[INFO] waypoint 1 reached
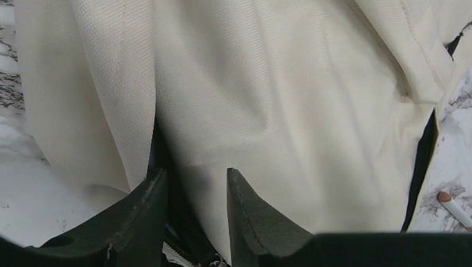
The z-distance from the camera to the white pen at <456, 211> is forty-three centimetres.
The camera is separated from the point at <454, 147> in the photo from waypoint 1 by forty-two centimetres.
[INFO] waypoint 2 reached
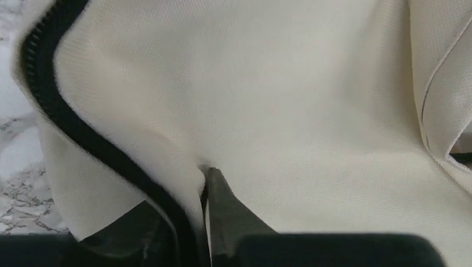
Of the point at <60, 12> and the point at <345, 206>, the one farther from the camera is the point at <345, 206>.
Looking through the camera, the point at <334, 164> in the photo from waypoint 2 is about nineteen centimetres away.
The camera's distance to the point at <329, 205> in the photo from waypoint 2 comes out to twenty centimetres.
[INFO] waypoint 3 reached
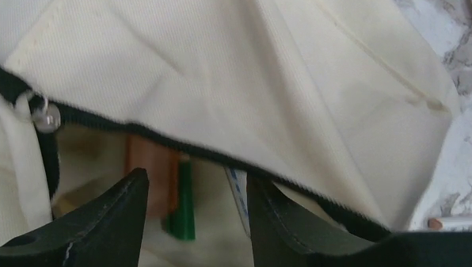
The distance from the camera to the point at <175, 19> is sixteen centimetres.
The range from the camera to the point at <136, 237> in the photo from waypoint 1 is eight centimetres.
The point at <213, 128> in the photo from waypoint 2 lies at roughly seventeen centimetres from the camera.
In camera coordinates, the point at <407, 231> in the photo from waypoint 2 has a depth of twenty-one centimetres.
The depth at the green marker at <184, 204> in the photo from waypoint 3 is eighteen centimetres.
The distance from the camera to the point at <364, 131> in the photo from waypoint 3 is nineteen centimetres.
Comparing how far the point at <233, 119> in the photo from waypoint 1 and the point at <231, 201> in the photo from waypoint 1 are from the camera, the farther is the point at <233, 119> in the photo from waypoint 1.
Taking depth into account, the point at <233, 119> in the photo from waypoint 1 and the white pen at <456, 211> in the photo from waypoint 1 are thirty-nine centimetres apart.
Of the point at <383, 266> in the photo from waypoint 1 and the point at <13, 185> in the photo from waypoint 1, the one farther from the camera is the point at <13, 185> in the photo from waypoint 1.
